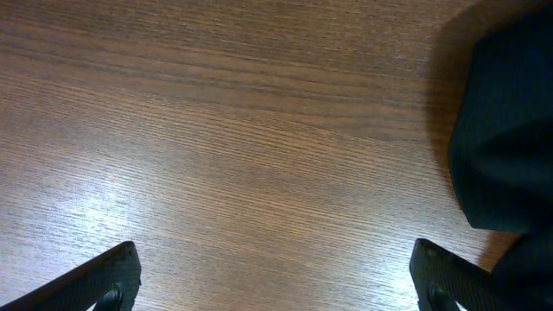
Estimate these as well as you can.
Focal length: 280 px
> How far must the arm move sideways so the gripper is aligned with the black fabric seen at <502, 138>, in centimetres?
It comes to 12.7 centimetres right.
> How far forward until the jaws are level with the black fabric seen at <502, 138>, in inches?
2.9 inches more.
